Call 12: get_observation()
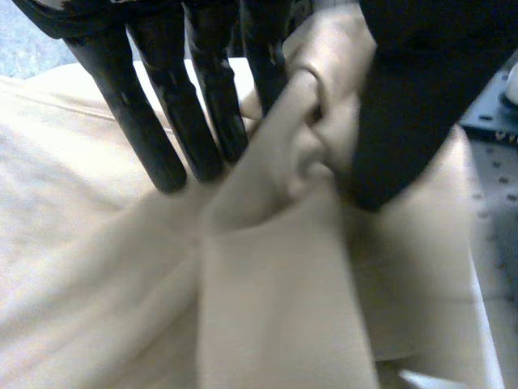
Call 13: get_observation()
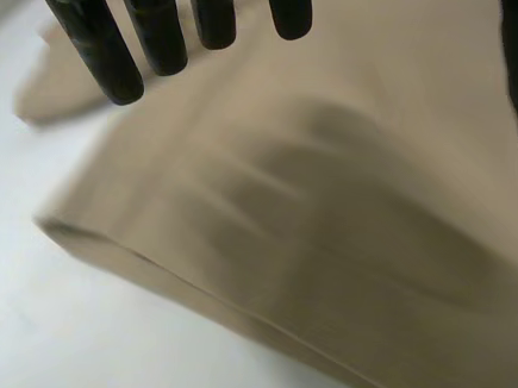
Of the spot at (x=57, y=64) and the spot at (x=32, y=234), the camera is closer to the spot at (x=32, y=234).
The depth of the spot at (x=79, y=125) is 52.9 cm.
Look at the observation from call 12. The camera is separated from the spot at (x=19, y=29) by 76.3 cm.
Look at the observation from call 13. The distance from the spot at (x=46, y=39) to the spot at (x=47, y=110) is 14.1 cm.
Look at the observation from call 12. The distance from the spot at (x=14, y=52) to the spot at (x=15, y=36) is 3.8 cm.
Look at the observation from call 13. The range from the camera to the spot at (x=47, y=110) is 56.1 cm.
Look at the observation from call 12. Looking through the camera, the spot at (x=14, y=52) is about 75.9 cm away.
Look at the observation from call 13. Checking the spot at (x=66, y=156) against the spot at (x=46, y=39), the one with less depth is the spot at (x=66, y=156).
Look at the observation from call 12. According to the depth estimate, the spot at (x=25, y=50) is 78.0 cm from the camera.
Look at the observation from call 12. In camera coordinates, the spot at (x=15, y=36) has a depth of 75.7 cm.
